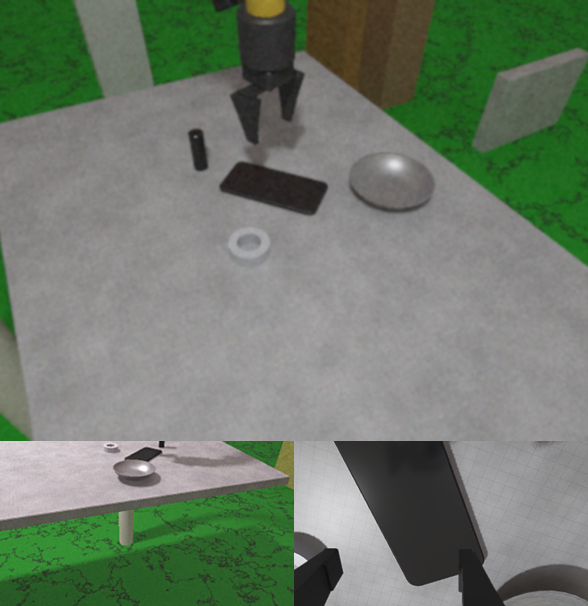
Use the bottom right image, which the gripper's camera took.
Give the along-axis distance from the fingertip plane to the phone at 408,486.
approx. 0.096 meters

